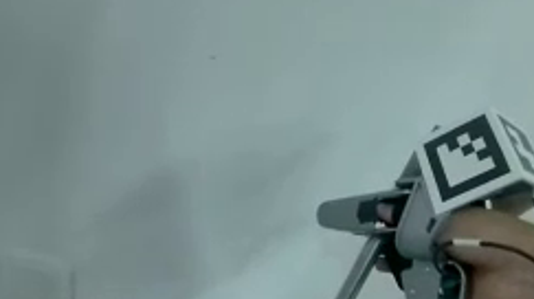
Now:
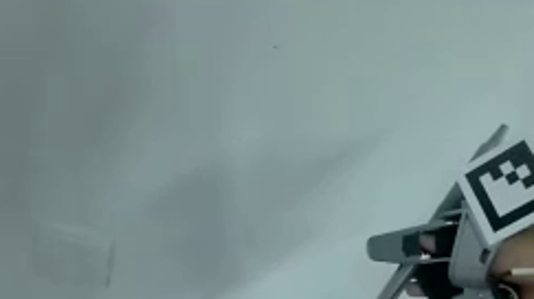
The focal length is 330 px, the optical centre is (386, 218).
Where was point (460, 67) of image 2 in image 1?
[413, 58]
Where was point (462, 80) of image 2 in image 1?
[416, 72]
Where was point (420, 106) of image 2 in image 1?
[374, 101]
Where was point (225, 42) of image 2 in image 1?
[165, 49]
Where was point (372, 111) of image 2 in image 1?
[324, 109]
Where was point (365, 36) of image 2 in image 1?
[311, 32]
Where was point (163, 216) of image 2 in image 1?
[119, 231]
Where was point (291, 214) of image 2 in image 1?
[250, 219]
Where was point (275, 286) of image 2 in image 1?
[242, 293]
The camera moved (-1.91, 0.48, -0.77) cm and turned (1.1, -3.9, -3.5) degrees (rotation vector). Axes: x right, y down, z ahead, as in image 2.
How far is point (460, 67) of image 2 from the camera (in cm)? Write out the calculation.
Same point in image 1: (413, 58)
Lens distortion: too large to triangulate
Depth ≈ 32.8 cm
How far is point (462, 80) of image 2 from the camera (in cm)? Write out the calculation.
Same point in image 1: (416, 72)
Lens distortion: too large to triangulate
Depth ≈ 33.9 cm
